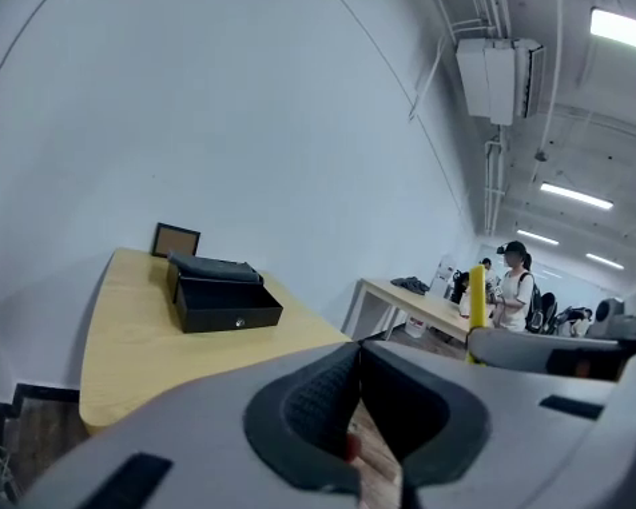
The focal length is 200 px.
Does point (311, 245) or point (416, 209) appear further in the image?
point (416, 209)

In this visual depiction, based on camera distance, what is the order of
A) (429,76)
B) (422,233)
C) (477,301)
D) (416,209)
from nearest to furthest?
1. (477,301)
2. (429,76)
3. (416,209)
4. (422,233)

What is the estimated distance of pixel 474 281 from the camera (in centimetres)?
12.4

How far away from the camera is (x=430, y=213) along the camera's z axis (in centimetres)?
204.4

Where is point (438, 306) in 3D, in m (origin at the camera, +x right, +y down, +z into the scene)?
(0.917, 0.422, 1.361)

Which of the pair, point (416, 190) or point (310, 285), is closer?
point (310, 285)

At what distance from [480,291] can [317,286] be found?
3.653 feet

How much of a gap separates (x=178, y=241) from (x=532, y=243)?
6689mm

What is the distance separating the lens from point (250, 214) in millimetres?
812

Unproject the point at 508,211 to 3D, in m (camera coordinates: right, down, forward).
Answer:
(4.890, -1.064, 3.739)

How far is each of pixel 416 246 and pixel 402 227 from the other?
50.5cm

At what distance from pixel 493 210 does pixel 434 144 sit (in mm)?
3271

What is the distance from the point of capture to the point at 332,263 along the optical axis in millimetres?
1232

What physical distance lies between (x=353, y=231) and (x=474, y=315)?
1.167 m

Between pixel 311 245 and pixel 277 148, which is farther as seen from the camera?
pixel 311 245

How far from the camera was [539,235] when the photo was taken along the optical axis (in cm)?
317.9

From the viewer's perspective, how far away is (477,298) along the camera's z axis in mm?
119

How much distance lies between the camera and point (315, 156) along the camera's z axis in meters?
0.905

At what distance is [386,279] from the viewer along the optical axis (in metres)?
1.782

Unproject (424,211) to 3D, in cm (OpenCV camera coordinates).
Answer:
(111.3, -45.0, 190.1)

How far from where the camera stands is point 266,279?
852 mm

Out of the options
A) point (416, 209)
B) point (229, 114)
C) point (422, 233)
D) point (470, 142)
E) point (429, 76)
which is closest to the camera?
point (229, 114)

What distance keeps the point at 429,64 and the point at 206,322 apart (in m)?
2.248
